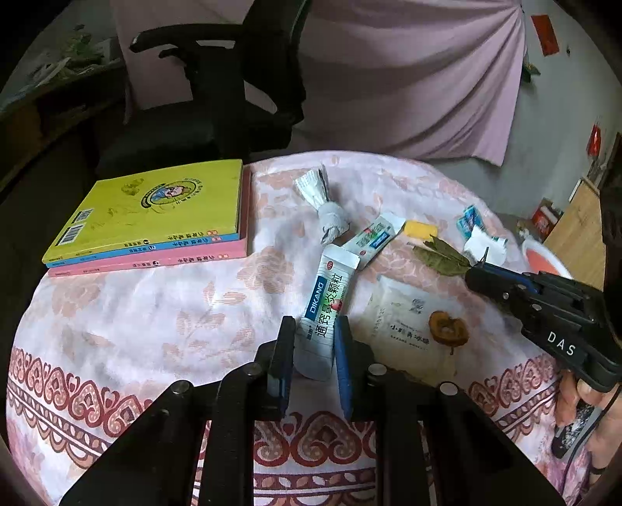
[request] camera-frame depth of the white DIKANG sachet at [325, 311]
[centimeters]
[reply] 12.8cm
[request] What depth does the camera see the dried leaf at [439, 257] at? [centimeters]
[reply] 17.4cm
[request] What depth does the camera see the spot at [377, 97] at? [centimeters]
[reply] 77.3cm
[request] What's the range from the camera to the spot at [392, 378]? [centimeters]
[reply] 7.2cm
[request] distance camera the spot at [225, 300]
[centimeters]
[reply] 12.9cm
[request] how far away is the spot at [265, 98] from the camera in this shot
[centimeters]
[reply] 66.3cm
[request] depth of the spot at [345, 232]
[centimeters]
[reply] 18.5cm
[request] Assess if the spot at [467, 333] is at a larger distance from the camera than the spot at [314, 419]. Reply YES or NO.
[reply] YES
